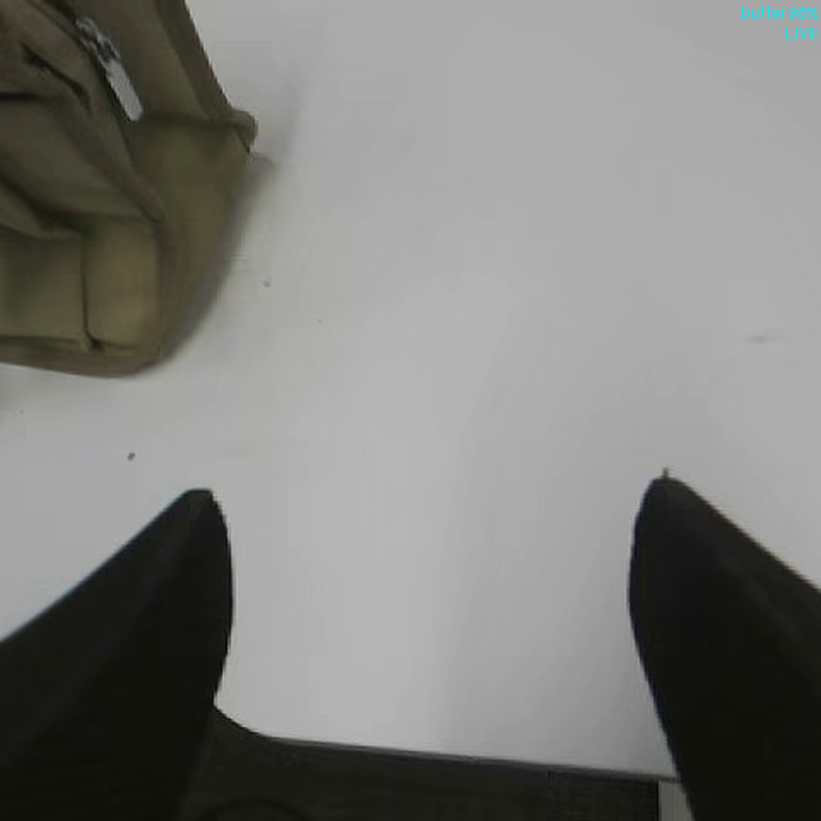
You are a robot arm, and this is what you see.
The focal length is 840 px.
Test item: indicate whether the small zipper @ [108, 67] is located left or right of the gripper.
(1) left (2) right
(1) left
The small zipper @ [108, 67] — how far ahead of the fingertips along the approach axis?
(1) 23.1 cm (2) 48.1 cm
(1) 23.1 cm
